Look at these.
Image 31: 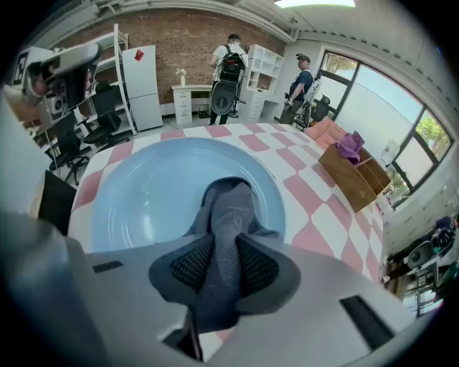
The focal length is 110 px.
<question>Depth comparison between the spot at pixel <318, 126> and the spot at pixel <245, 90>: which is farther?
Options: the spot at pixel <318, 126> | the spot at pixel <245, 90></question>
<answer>the spot at pixel <245, 90></answer>
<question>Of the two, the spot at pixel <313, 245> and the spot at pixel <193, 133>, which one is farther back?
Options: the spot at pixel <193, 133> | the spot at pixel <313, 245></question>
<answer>the spot at pixel <193, 133></answer>
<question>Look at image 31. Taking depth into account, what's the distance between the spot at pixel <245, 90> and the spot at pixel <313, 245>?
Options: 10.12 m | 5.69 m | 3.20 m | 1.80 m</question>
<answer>3.20 m</answer>
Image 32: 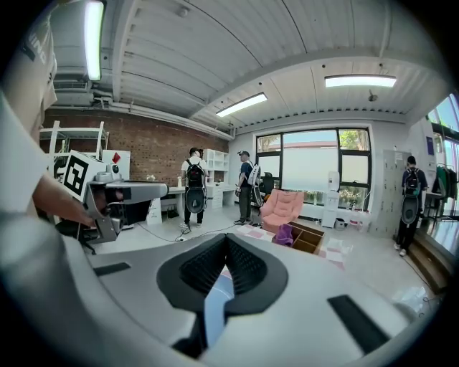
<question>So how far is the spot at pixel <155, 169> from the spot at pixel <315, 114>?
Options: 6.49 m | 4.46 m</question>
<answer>4.46 m</answer>
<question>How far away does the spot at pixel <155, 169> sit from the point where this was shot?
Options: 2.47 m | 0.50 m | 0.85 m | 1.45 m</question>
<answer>2.47 m</answer>
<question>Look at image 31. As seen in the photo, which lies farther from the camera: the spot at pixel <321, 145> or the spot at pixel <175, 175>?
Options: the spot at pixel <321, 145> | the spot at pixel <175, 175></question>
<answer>the spot at pixel <321, 145></answer>
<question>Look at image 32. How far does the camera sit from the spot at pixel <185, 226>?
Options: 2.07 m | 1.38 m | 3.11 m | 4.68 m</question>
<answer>2.07 m</answer>
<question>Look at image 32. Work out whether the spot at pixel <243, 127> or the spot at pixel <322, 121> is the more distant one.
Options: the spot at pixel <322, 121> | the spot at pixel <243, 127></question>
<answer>the spot at pixel <243, 127></answer>
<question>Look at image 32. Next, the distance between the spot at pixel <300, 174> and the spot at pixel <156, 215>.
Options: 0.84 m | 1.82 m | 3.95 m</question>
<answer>3.95 m</answer>
